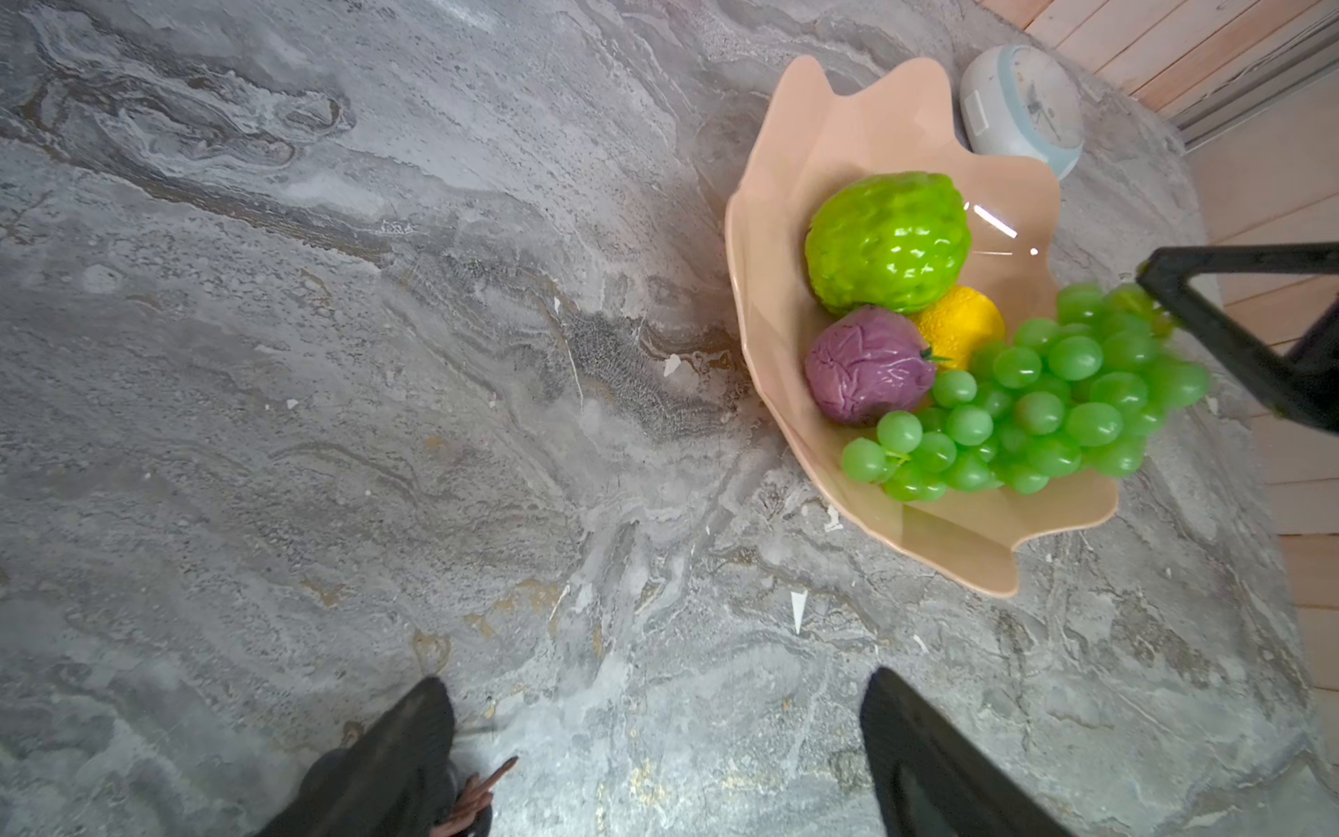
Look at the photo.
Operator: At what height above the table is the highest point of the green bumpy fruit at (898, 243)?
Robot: It reaches 79 mm.
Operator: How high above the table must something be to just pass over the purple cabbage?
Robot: It reaches 60 mm.
